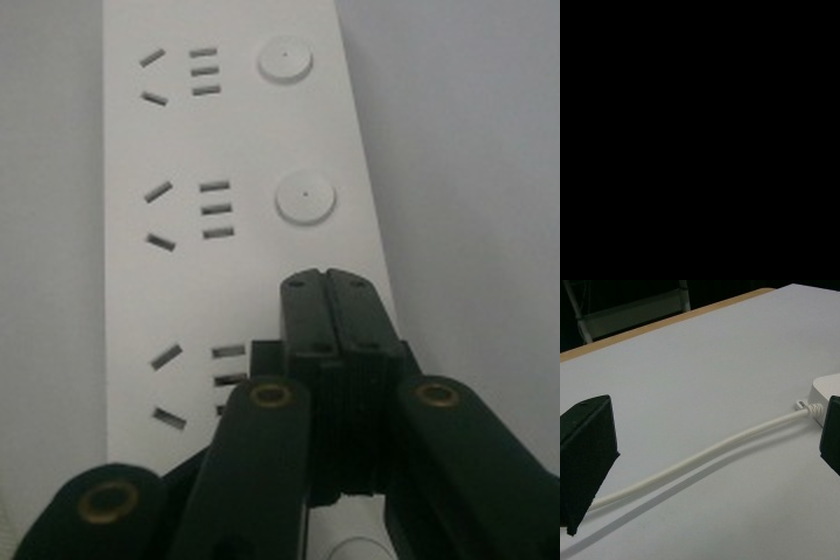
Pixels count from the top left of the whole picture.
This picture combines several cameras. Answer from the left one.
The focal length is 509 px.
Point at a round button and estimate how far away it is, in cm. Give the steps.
Position in the image: (304, 197)
Opposite edges: (276, 198), (334, 198)
Size in pixels = 334 - 276 = 58 px
True size ≈ 1.4 cm
Distance = focal length × true size / size in pixels = 509 × 1.4 / 58 = 12.3 cm
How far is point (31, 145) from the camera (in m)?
0.171
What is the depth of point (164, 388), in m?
0.114
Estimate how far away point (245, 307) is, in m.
0.119
